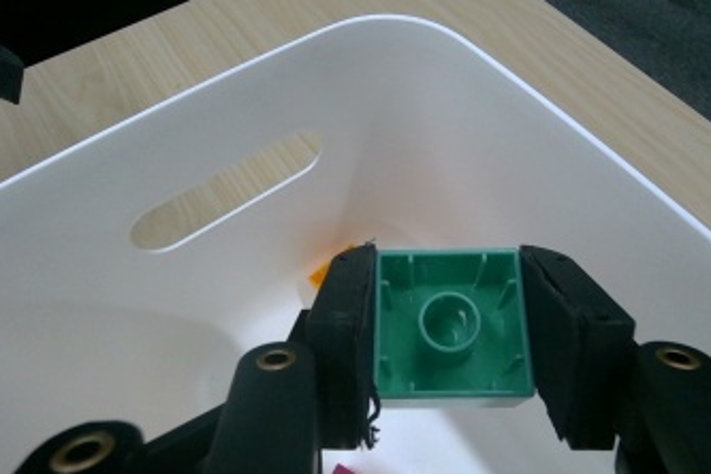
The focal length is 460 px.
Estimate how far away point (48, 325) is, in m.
0.157
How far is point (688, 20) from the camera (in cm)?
131.9
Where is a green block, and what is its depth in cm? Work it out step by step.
Position in the image: (449, 351)
Endpoints: (453, 250), (453, 404)
Size in the image = 404 - 250 = 154 px
Physical size ≈ 3.1 cm
Depth = focal length × physical size / size in the image = 460 × 3.1 / 154 = 9.3 cm
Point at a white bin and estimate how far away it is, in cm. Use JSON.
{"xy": [107, 327], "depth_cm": 18.4}
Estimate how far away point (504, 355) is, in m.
0.097
